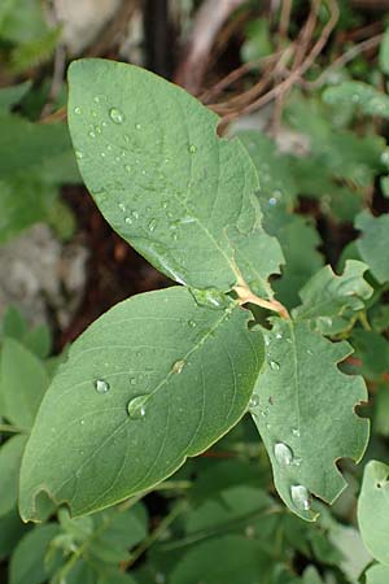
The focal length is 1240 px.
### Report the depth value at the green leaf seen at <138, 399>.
9.1 inches

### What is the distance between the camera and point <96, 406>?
9.1 inches

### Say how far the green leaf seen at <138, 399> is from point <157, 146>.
2.0 inches

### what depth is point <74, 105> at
9.6 inches

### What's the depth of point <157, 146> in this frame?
9.7 inches

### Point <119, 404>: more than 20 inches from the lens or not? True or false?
false

